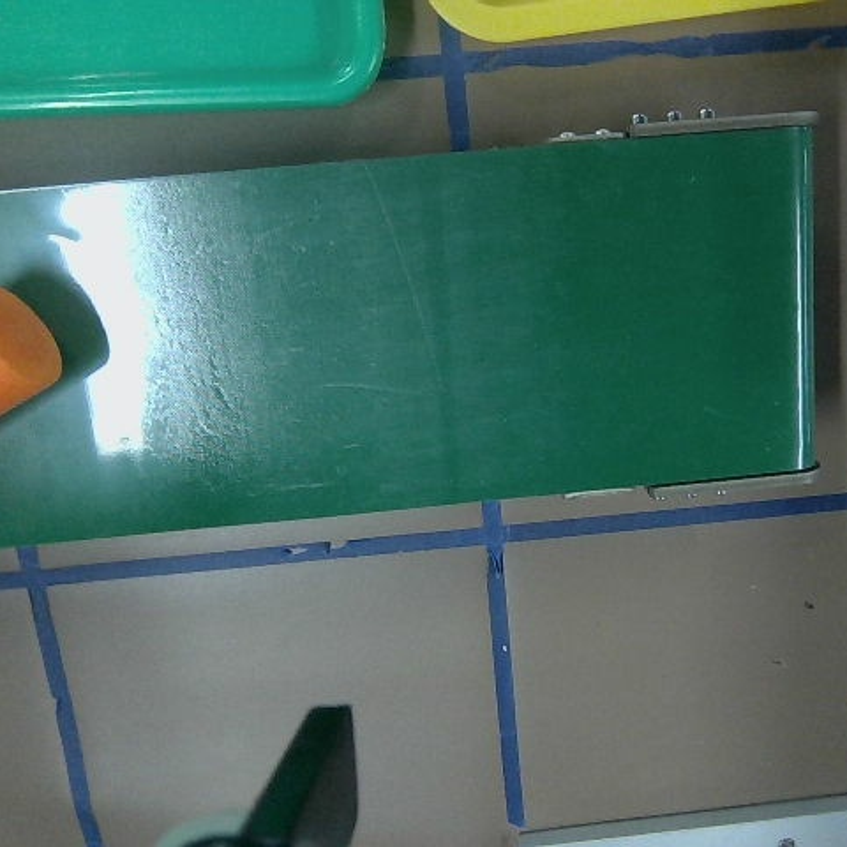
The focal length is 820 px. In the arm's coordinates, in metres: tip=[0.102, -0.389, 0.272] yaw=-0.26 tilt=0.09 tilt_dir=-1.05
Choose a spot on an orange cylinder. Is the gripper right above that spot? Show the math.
Orange cylinder: pixel (14, 353)
Going straight down, the gripper lands at: (537, 473)
Offset right in the image: about -0.206 m
Offset up in the image: about 0.061 m
Image right, in the arm's axes = (cos(yaw), sin(yaw)) = (cos(-0.26), sin(-0.26)) = (0.966, -0.257)
Image up, in the arm's axes = (-sin(yaw), cos(yaw)) = (0.257, 0.966)
Move = offset right * image right + offset up * image up = -0.206 * (0.966, -0.257) + 0.061 * (0.257, 0.966) = (-0.183, 0.112) m
Target = tip + move = (0.102, -0.389) + (-0.183, 0.112) = (-0.081, -0.277) m
Length of the move = sqrt((-0.183)^2 + 0.112^2) = 0.215 m
Lined up (within 0.02 m)? 0.215 >= 0.02, so no
